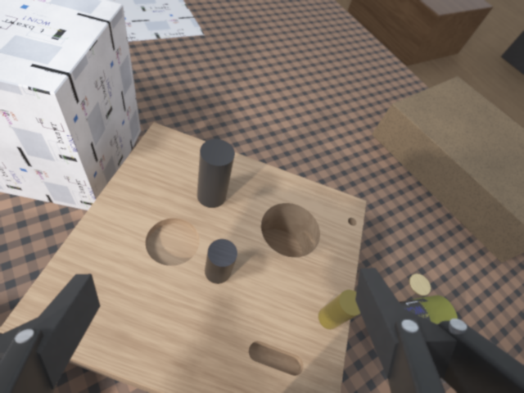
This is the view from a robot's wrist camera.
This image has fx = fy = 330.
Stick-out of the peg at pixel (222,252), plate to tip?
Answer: approximately 30 millimetres
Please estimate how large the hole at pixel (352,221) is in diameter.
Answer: approximately 8 millimetres
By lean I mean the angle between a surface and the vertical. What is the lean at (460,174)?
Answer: approximately 0°
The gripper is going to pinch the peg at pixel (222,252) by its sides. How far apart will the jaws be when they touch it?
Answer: approximately 18 millimetres
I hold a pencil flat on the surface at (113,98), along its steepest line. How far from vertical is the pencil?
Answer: approximately 0°
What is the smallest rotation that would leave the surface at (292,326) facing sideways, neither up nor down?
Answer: approximately 90°
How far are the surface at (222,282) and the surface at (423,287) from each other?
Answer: approximately 209 millimetres
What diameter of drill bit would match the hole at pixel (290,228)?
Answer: approximately 46 millimetres
